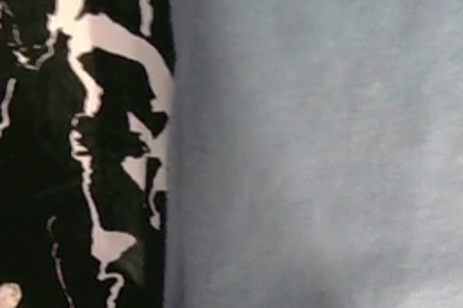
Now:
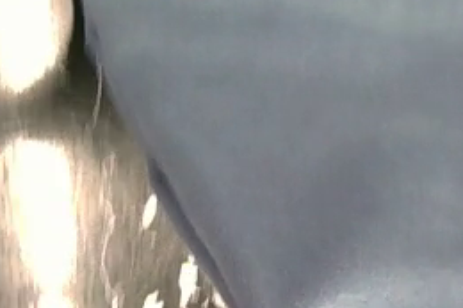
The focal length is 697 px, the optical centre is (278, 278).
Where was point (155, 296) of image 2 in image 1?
out of view
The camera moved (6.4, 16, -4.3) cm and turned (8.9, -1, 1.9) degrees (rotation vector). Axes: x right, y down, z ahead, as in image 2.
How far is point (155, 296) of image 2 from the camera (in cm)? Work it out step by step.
Same point in image 1: out of view, so can't triangulate
Depth by eye ≈ 27.5 cm
